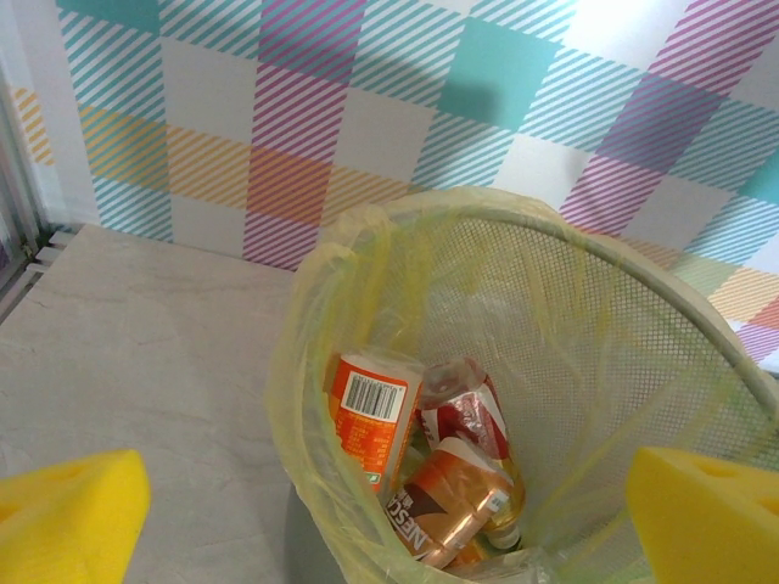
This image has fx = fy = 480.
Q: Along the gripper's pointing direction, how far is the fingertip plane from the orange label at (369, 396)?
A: roughly 17.1 cm
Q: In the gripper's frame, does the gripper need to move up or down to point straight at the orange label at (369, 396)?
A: down
